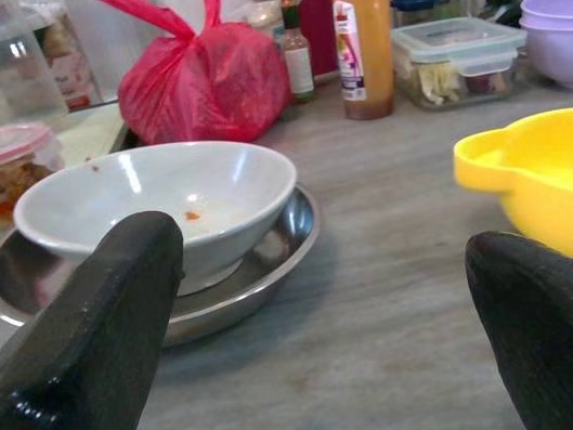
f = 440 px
Input: Relative to the camera, is the spot at pixel (539, 284) nearer than the spot at pixel (507, 11)? True or false?
Output: true
Input: What depth does the camera see the spot at pixel (189, 428) at? No need to be exact.
Output: about 180 millimeters
Input: Please determine how far apart the spot at pixel (539, 284) and the spot at pixel (507, 11) are. No need to be exact.
Output: about 602 millimeters
Input: Work out how much farther the spot at pixel (51, 13) lies from the camera than the spot at pixel (492, 116) does. No need to be exact.
Output: about 169 millimeters
Input: In this image, which is closer: the spot at pixel (542, 219) or the spot at pixel (334, 165)?
Output: the spot at pixel (542, 219)
Input: Could you tell me how far apart the spot at pixel (492, 116) and the spot at pixel (542, 219) really are? No need to be exact.
Output: about 236 millimeters
Input: Compute the norm of the vector from the spot at pixel (334, 165) to the spot at pixel (189, 428). No need to be exact.
Output: about 241 millimeters
